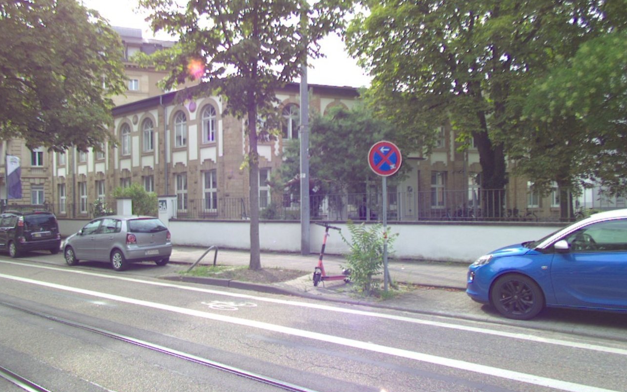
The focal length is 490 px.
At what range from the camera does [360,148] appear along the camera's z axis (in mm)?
20388

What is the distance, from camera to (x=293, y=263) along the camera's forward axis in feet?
43.4

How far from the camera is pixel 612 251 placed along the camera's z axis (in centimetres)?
658

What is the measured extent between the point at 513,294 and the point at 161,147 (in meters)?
24.7

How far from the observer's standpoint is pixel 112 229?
12.9 m

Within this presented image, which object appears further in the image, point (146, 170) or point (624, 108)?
point (146, 170)

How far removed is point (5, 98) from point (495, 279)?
19.1 m

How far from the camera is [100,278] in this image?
11.1 metres

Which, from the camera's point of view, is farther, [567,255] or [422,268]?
[422,268]

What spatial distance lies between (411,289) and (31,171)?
44.9 m

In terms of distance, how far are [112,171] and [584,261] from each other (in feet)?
97.9

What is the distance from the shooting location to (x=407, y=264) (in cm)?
1258

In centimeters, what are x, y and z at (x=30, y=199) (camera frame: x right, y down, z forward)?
(-2703, 27, 4380)

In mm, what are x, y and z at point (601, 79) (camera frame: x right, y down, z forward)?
(8286, -3300, 15568)

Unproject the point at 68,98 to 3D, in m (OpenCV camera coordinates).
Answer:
(-10.25, -3.96, 19.42)

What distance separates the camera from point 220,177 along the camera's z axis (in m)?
25.6

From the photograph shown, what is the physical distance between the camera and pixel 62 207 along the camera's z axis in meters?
36.0

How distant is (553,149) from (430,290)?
11.8 m

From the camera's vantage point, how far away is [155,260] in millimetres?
12856

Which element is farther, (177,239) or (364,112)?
(364,112)

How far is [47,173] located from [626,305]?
38.9 metres

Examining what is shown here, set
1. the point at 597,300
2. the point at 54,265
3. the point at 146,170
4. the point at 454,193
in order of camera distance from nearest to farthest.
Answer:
the point at 597,300
the point at 54,265
the point at 146,170
the point at 454,193

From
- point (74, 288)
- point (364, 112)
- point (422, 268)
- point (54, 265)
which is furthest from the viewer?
point (364, 112)
